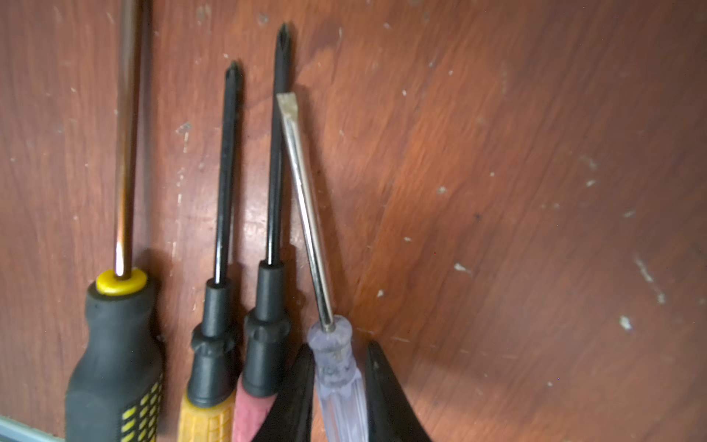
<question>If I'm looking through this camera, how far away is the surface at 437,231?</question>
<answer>approximately 8cm</answer>
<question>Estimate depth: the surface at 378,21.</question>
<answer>approximately 7cm</answer>
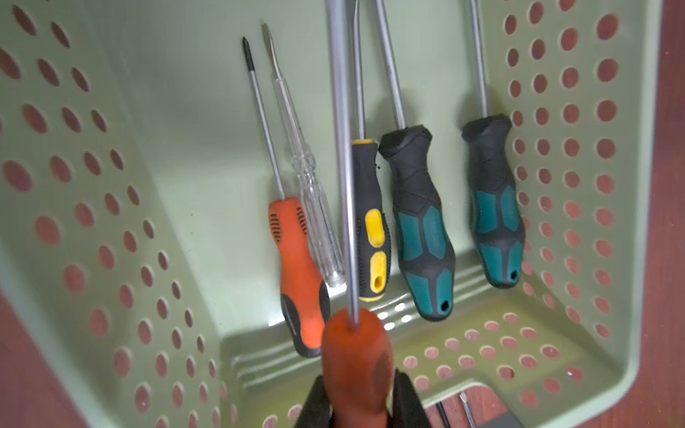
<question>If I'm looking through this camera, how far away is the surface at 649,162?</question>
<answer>approximately 11cm</answer>
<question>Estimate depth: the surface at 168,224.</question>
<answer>approximately 16cm</answer>
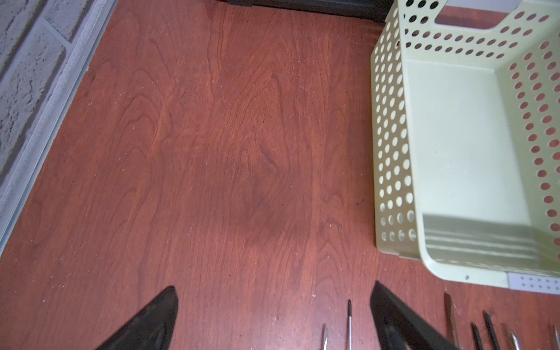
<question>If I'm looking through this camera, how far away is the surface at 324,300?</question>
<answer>approximately 22cm</answer>
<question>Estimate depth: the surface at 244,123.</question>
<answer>approximately 27cm</answer>
